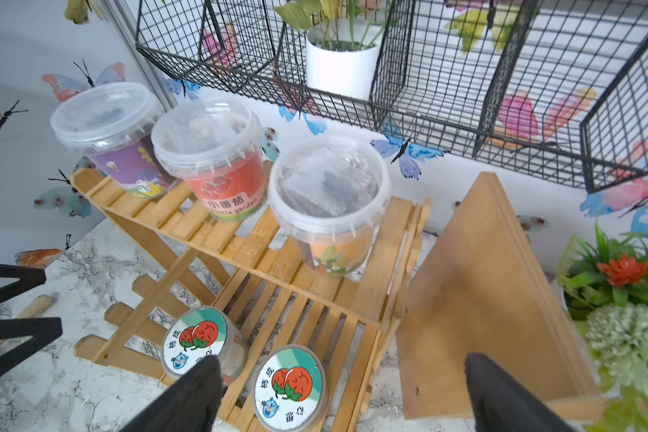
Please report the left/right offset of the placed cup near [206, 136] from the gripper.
Left 88 millimeters
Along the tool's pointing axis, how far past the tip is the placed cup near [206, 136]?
~112 millimeters
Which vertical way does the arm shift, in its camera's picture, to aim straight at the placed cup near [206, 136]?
Up
